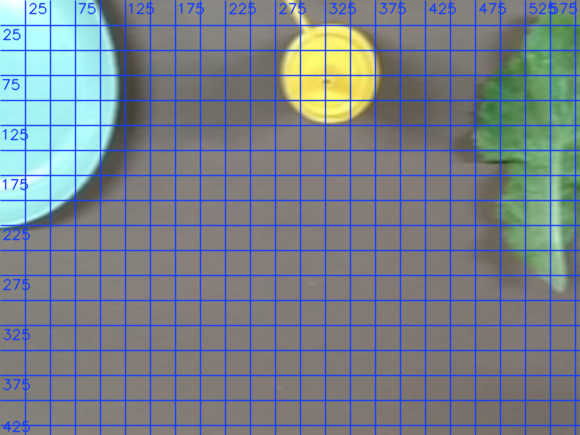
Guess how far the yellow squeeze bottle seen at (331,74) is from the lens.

422 millimeters

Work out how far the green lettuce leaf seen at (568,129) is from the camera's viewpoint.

545 millimeters

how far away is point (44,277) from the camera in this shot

619 millimeters

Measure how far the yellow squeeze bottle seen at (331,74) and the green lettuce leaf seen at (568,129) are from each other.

200 millimeters

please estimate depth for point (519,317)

593 millimeters

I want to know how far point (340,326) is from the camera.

606 millimeters

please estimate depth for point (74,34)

576 millimeters

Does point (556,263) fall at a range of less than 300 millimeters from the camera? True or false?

false

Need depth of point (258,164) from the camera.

587 millimeters

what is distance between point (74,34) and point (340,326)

264 millimeters

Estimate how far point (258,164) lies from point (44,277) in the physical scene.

176 millimeters

